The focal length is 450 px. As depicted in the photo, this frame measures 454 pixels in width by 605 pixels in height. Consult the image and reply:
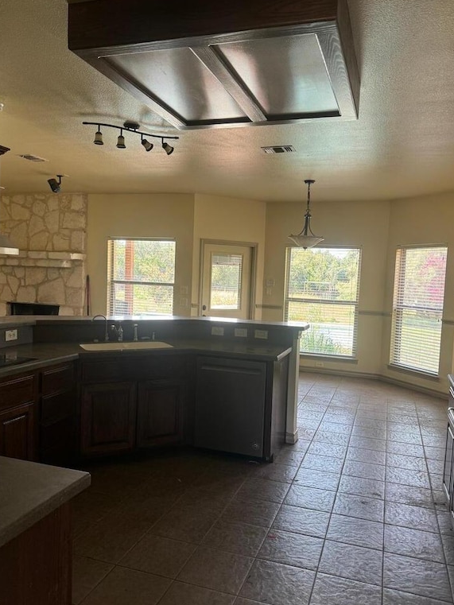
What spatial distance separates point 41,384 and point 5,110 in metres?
2.12

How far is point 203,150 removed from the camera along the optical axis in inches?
171

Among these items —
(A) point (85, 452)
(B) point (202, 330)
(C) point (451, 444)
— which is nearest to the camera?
(C) point (451, 444)

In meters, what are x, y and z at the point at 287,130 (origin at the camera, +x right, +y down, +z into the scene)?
(0.49, -1.39, 3.64)

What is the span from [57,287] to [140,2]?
5.85m

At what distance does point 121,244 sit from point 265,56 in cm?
539

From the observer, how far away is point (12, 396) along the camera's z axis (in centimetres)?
274

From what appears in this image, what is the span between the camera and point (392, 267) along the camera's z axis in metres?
6.58

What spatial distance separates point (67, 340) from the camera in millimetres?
3883

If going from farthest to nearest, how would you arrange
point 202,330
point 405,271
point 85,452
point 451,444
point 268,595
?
1. point 405,271
2. point 202,330
3. point 85,452
4. point 451,444
5. point 268,595

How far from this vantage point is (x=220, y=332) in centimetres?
428

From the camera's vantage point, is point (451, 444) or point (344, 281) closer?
point (451, 444)

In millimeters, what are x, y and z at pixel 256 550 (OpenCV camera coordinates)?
(165, 1391, 2465)

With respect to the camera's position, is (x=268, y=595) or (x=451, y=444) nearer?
(x=268, y=595)

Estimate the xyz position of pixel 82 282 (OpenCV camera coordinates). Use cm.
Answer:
(-229, -31, 714)

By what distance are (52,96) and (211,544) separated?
3100 millimetres

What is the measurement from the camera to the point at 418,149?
3.96 metres

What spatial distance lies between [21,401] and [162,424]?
1.21 metres

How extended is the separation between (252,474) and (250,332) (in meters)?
1.28

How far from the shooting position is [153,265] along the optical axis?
6921 mm

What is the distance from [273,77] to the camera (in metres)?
2.18

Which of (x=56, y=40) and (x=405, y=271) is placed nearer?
(x=56, y=40)

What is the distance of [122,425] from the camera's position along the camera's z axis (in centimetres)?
352
